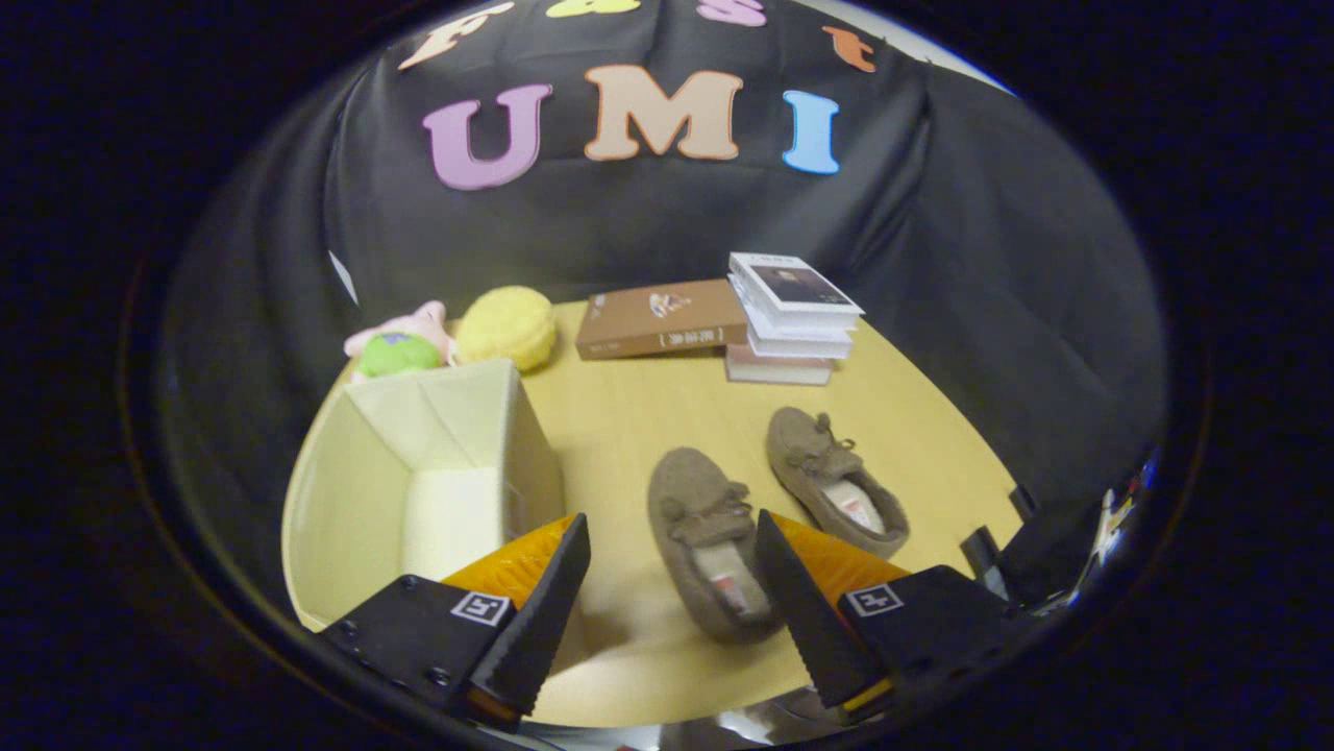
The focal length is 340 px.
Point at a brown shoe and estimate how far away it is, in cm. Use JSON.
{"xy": [855, 509], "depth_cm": 27.7}
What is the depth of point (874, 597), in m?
0.061
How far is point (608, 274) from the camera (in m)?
0.820
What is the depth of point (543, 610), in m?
0.073
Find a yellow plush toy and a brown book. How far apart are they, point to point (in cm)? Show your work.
Yellow plush toy: pixel (507, 326), depth ≈ 44.5 cm
Brown book: pixel (664, 316), depth ≈ 54.1 cm
Offset across the image ≈ 22.8 cm
Depth offset = 54.1 − 44.5 = 9.6 cm
Distance = √(offset across the image² + depth offset²) = √(22.8² + 9.6²) = 24.7 cm
